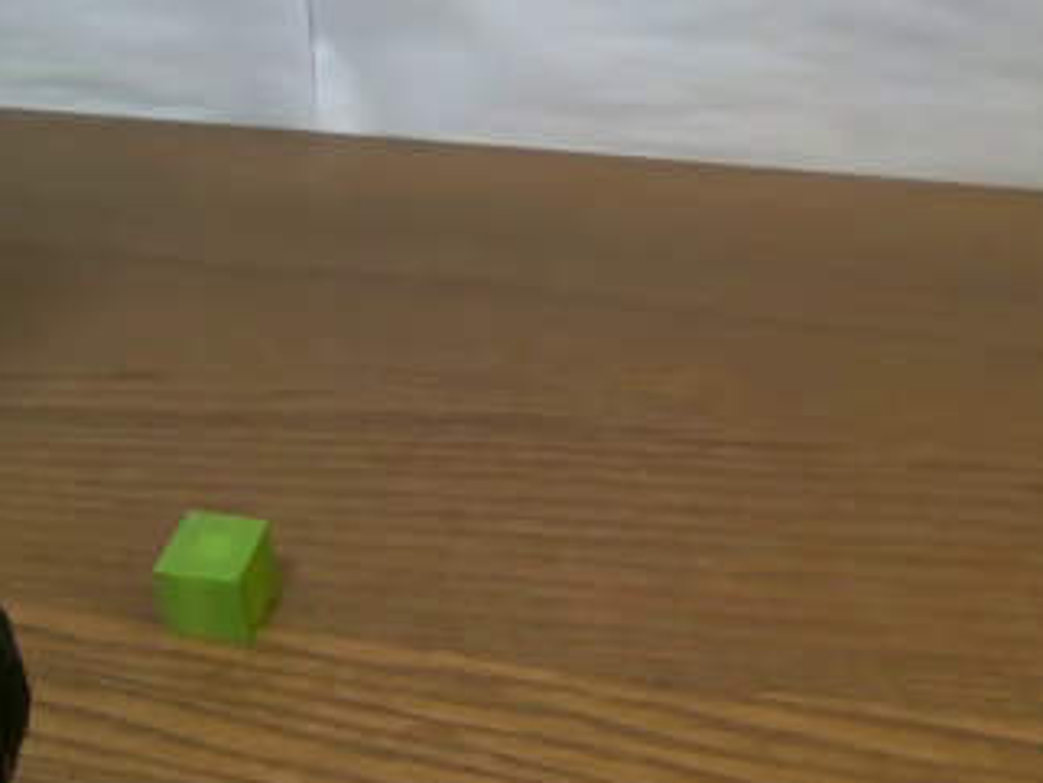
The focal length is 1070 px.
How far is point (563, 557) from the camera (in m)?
0.351
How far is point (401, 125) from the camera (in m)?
0.653
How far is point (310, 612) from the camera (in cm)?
32.8
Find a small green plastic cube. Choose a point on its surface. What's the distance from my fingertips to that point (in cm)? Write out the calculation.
Where the fingertips would meet: at (540, 663), depth ≈ 9.9 cm
Small green plastic cube: at (212, 570), depth ≈ 30.5 cm
Ahead = object depth − fingertip depth = 30.5 − 9.9 = 20.6 cm
Right of the fingertips ≈ -9.3 cm
Down from the fingertips ≈ 3.7 cm
Straight-line distance = √(ahead² + right² + down²) = √(20.6² + (-9.3)² + 3.7²) = 22.9 cm
